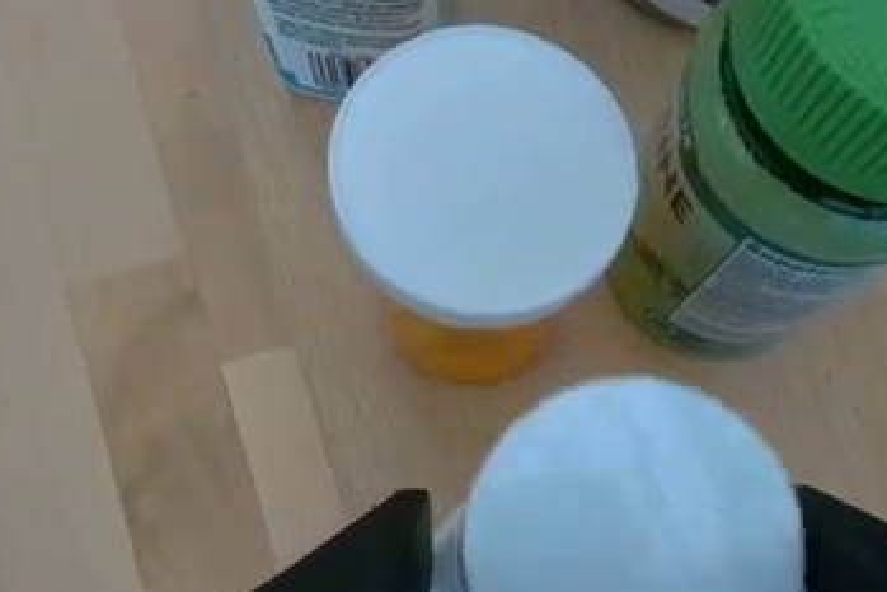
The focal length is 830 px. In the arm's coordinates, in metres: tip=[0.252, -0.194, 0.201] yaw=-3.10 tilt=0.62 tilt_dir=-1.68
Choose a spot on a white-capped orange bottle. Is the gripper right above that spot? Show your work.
White-capped orange bottle: pixel (613, 562)
Spot straight below the gripper: (613, 533)
Gap right in the image ≈ -0.005 m
Gap up in the image ≈ -0.005 m
Image right, in the arm's axes = (cos(yaw), sin(yaw)) = (cos(-3.10), sin(-3.10)) = (-0.999, -0.042)
Image up, in the arm's axes = (-sin(yaw), cos(yaw)) = (0.042, -0.999)
Move = gap right · image right + gap up · image up = -0.005 · (-0.999, -0.042) + (-0.005) · (0.042, -0.999) = (0.005, 0.005) m
Goal = tip + move = (0.252, -0.194) + (0.005, 0.005) = (0.257, -0.189) m
Length of the move = √(0.005² + 0.005²) = 0.007 m
Lined up (within 0.02 m)? 0.007 < 0.02, so yes
